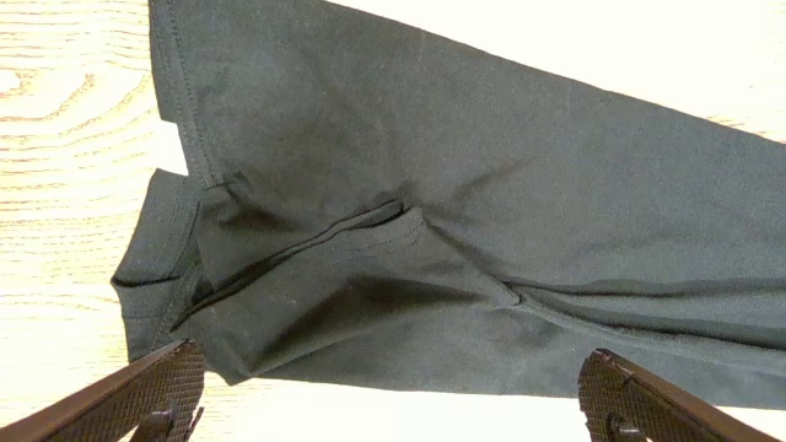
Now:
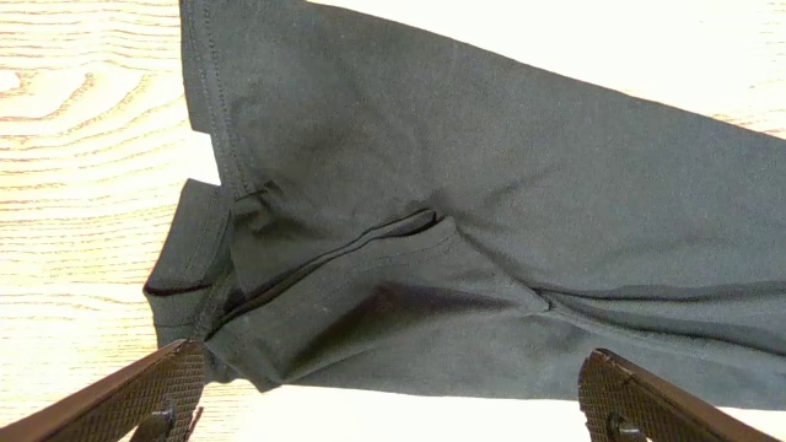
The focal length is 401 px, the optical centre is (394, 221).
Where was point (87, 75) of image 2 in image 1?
[88, 75]
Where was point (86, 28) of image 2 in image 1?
[86, 30]
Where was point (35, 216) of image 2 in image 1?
[34, 216]
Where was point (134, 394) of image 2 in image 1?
on the gripper
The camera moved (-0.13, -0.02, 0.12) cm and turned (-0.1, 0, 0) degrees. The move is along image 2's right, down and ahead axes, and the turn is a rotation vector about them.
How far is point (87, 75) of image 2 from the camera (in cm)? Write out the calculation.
In image 1: (88, 75)
Lens distortion: small
Without the rotation = (88, 75) rotated by (0.1, 0, 0) degrees = (88, 74)
Shift in x = 88 - 87 = 1 px, too small to triangulate
Depth ≈ 21.9 cm
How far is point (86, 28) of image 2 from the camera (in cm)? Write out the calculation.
In image 1: (86, 30)
Lens distortion: small
Without the rotation = (86, 30) rotated by (0.1, 0, 0) degrees = (86, 29)
Shift in y = 29 - 28 = 1 px, too small to triangulate
Depth ≈ 21.5 cm
